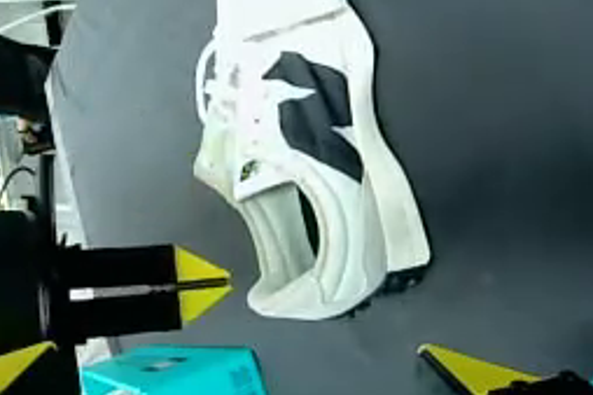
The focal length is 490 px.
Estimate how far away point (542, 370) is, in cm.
25.4
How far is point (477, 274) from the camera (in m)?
0.293
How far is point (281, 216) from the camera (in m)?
0.345
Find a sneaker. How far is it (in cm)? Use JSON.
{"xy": [297, 155], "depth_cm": 30.5}
